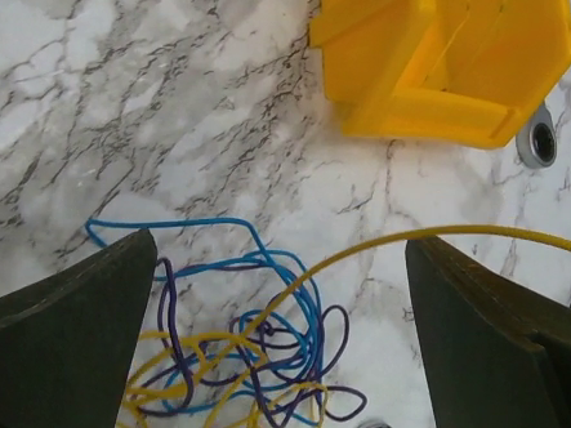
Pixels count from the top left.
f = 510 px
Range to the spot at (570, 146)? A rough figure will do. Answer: Approximately 16 in
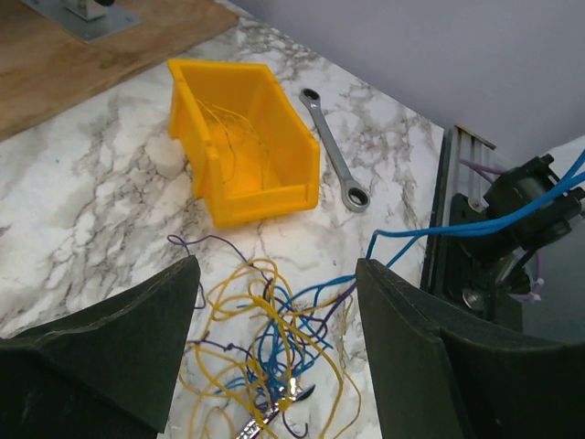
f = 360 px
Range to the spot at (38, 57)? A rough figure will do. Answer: Approximately 15 in
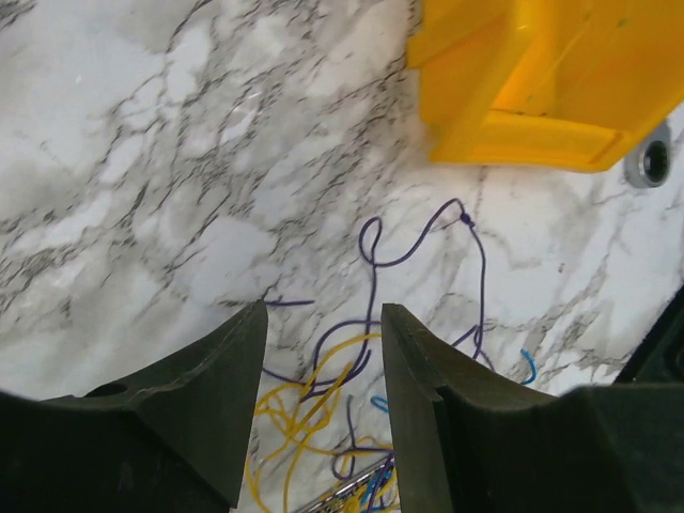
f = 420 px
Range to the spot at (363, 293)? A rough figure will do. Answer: Approximately 9 in
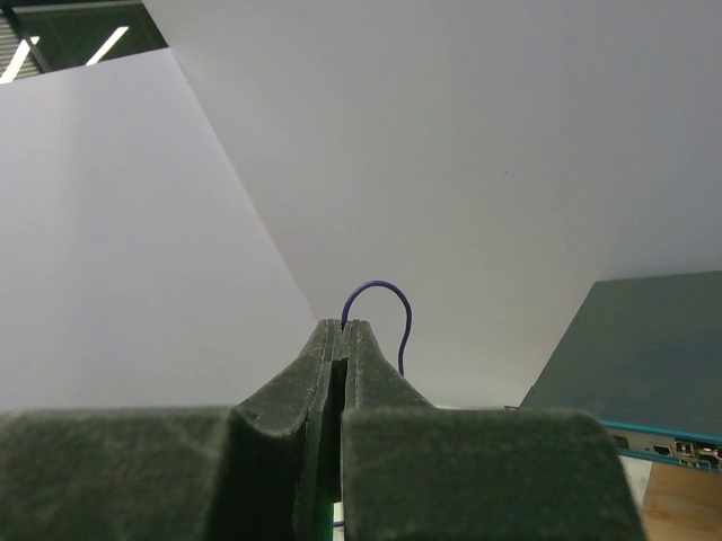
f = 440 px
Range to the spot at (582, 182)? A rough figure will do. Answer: Approximately 24 in
